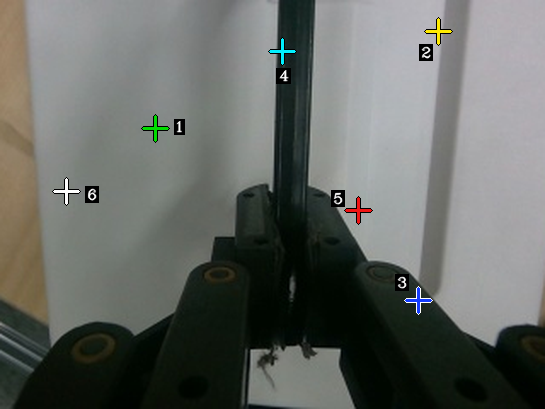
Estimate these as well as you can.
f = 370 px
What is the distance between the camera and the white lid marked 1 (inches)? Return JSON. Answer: {"result_in": 6.7}
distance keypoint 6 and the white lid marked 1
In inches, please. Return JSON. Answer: {"result_in": 2.2}
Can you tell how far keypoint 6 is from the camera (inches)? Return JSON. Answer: {"result_in": 6.9}
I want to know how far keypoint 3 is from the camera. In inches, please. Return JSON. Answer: {"result_in": 2.7}
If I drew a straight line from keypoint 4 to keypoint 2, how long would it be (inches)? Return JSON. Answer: {"result_in": 4.6}
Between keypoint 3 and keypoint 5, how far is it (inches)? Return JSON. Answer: {"result_in": 4.5}
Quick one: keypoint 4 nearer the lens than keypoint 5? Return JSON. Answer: {"result": true}
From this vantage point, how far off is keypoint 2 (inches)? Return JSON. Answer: {"result_in": 6.6}
